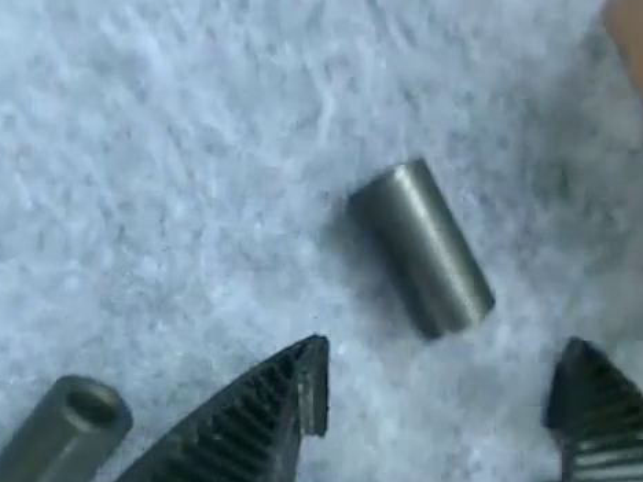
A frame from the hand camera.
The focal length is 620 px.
Prompt: What's the range from the camera to the dark sleeve at (422, 249)? Answer in a sentence.
Response: The distance between the lens and the dark sleeve at (422, 249) is 11.9 centimetres.

Prompt: How far apart are the spot at (447, 180) and the dark sleeve at (422, 249) in real space, point to point? Answer in a sentence.
Response: Measured point to point, the spot at (447, 180) and the dark sleeve at (422, 249) are 2.1 centimetres apart.

Prompt: What's the distance to the spot at (320, 313) from the camera position? Answer in a sentence.
Response: The z-distance from the camera to the spot at (320, 313) is 13.6 centimetres.

Prompt: Estimate depth: the spot at (595, 228). Answer in a sentence.
Response: The z-distance from the camera to the spot at (595, 228) is 13.3 centimetres.

Prompt: What is the range offset of the spot at (521, 353) behind the spot at (254, 445)? Answer in a sentence.
Response: How much farther the spot at (521, 353) is than the spot at (254, 445) from the camera: 4.2 centimetres.

Prompt: Less than 21 centimetres from the camera: is that where the spot at (447, 180) is? Write 1 for yes and 0 for no.
Response: 1

Prompt: Depth to the spot at (117, 41), please. Answer in a sentence.
Response: Looking through the camera, the spot at (117, 41) is about 13.0 centimetres away.

Prompt: i need the depth for the spot at (499, 195)
Answer in a sentence.
Response: The photo places the spot at (499, 195) at a depth of 13.3 centimetres.

